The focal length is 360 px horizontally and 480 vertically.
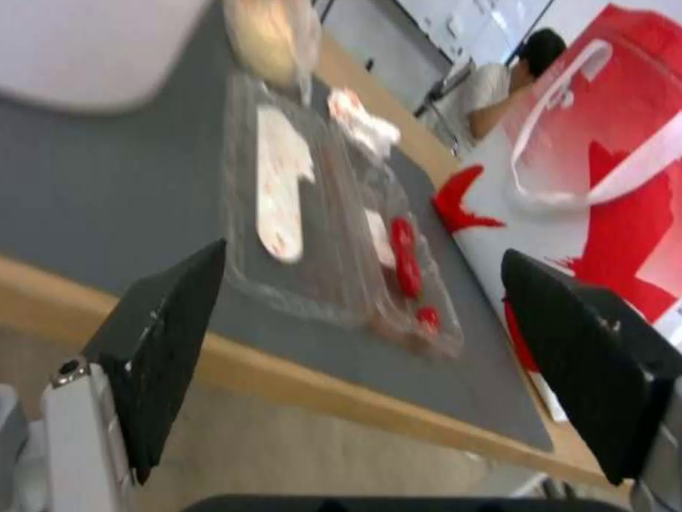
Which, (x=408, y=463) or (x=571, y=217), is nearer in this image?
(x=571, y=217)

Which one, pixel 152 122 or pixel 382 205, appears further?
pixel 382 205

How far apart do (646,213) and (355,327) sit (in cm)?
28.8

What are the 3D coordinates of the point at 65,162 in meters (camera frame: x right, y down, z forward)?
(-0.137, -0.035, 0.175)

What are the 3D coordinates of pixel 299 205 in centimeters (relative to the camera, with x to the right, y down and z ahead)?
(-3.4, -3.1, 29.6)

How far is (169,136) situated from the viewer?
0.776 feet

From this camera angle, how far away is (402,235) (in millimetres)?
337

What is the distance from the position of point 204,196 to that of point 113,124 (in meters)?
0.06

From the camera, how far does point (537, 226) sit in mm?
398

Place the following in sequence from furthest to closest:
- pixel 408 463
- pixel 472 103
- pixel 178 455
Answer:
pixel 472 103 → pixel 408 463 → pixel 178 455

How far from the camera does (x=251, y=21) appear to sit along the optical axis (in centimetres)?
33.4

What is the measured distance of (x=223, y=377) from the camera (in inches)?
7.69

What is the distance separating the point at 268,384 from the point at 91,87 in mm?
154

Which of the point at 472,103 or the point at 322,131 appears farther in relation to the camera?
the point at 472,103

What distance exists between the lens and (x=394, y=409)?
24.7cm

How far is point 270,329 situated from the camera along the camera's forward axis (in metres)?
0.21

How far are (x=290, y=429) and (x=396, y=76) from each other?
8.981 feet

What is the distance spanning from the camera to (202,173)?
0.787 feet

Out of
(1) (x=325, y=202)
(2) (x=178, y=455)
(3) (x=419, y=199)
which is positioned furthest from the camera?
(2) (x=178, y=455)

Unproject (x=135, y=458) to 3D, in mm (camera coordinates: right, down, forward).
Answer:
(-45, 33, 77)

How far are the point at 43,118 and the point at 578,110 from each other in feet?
1.45

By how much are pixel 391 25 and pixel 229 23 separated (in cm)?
291.8

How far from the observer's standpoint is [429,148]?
794 millimetres
